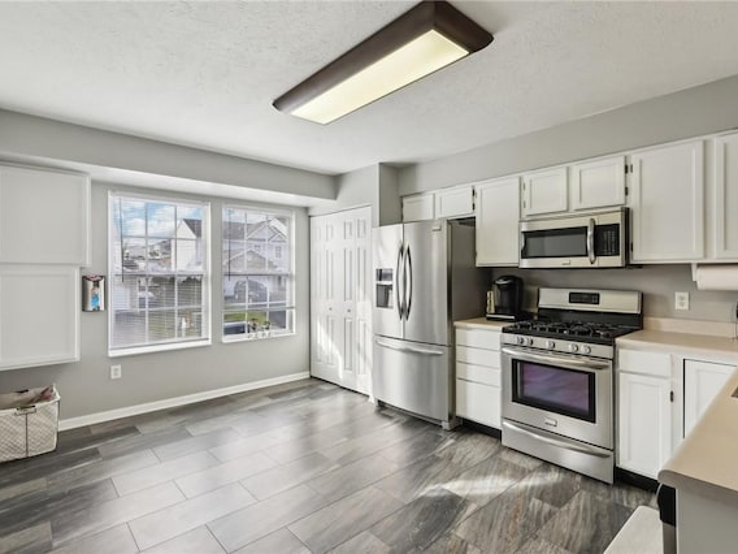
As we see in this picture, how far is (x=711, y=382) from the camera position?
87.2 inches

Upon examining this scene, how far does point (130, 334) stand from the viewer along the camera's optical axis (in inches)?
163

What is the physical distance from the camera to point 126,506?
2486 millimetres

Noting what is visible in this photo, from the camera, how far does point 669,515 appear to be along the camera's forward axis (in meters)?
1.15

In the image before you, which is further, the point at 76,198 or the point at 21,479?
the point at 76,198

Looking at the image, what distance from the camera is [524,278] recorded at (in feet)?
12.1

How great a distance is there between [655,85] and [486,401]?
2565mm

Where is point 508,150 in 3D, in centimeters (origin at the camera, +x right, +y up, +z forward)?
(124, 112, 355)

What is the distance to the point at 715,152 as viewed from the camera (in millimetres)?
2448

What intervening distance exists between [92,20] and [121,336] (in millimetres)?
3030

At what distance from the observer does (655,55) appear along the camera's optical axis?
2173 millimetres

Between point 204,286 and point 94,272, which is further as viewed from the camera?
point 204,286

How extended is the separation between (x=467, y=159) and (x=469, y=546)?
3.14 m

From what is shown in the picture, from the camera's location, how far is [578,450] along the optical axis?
8.94 feet

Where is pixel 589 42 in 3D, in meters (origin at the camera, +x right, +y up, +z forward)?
(1.15, 1.22, 2.06)

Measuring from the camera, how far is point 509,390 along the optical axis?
314cm

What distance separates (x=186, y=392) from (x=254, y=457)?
5.51ft

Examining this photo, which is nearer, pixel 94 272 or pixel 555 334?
pixel 555 334

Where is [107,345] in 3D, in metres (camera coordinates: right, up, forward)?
(-2.48, -0.65, 3.93)

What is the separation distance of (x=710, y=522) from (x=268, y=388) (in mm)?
4528

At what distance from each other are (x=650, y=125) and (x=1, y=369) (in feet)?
16.6

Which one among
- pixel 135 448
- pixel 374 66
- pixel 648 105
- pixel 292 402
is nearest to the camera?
pixel 374 66

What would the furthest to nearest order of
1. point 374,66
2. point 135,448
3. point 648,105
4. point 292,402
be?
point 292,402 → point 135,448 → point 648,105 → point 374,66
